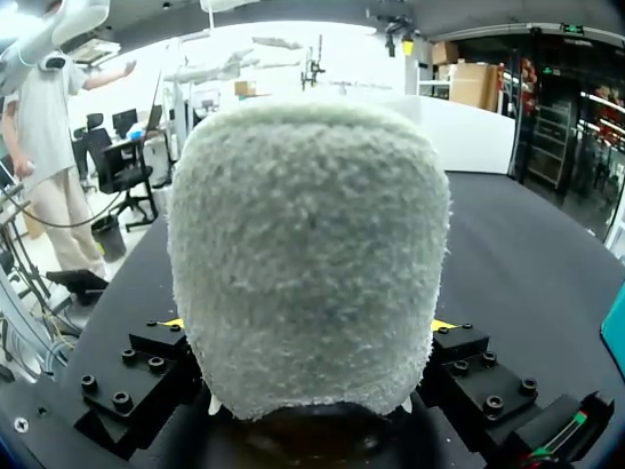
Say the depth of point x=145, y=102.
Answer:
3.07 meters
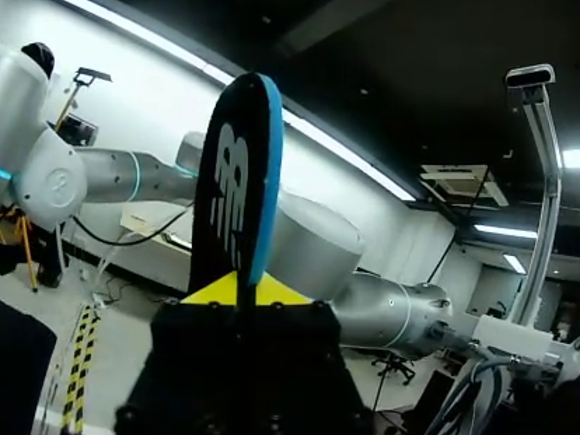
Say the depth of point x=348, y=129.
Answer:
3.49 meters
